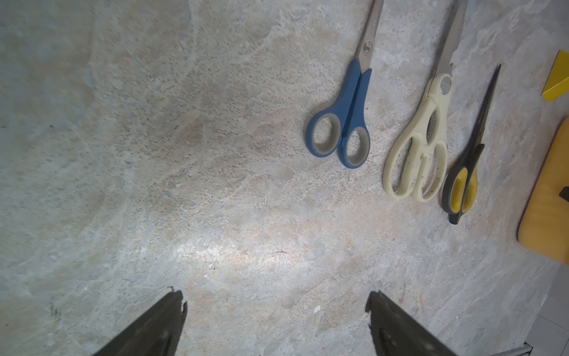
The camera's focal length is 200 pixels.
Left or right: where is the dark blue scissors @ [344, 114] relative to the jaws?
=> Right
Is the dark blue scissors @ [344, 114] beyond where the jaws end up after a 7.7in advance along their pointing direction? Return a boolean.
=> False
Along the tool's pointing axis, how far past the tip is the broad bright blade @ [453, 39]? (Unit: inches)
=> About 6.6in
Could you tell me how far to the left or right the broad bright blade @ [453, 39] is from the fingers? (Unit: inches)
=> 6.7in to the right
Camera frame question: should the TCP go up or down to point at the broad bright blade @ [453, 39]?
=> Up
